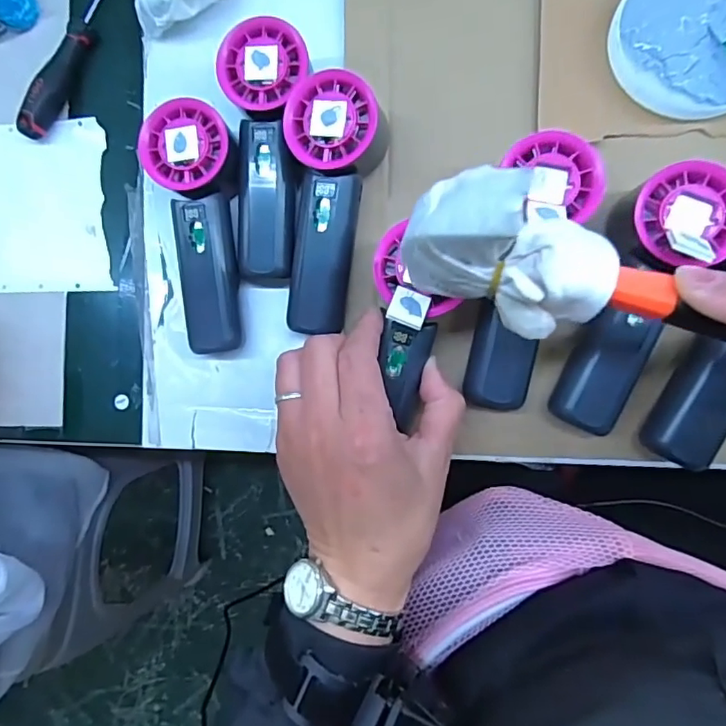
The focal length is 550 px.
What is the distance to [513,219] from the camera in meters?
0.184

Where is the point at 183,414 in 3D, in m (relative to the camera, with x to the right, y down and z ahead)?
(-0.126, 0.036, 0.377)

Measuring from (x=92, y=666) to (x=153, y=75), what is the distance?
1.171 meters

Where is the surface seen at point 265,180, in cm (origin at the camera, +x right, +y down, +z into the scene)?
(-6.3, -11.7, 33.6)

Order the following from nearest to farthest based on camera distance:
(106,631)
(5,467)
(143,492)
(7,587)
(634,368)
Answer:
(634,368), (7,587), (5,467), (106,631), (143,492)

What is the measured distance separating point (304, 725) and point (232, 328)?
222mm

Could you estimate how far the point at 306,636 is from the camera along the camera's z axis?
0.296 metres

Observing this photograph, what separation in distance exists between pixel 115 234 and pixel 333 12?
0.220m

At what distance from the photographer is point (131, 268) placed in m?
0.378

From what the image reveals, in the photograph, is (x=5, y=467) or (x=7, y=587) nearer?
(x=7, y=587)

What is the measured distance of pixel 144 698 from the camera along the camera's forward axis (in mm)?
1134

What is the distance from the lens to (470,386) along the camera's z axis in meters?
0.338

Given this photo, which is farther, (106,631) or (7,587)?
(106,631)

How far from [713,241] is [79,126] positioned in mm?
416

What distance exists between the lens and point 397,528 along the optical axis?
0.283m

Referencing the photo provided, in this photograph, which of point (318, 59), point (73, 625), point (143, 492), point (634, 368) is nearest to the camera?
point (634, 368)

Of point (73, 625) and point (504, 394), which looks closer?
point (504, 394)

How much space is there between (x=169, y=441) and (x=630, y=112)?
0.375 metres

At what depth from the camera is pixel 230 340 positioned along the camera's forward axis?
0.350 m

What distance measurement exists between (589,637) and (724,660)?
11.7 centimetres

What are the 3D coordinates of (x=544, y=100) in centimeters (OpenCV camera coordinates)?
(11.7, -17.1, 35.2)

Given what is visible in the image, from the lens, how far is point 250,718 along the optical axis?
298 mm

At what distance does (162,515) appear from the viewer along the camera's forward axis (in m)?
1.137
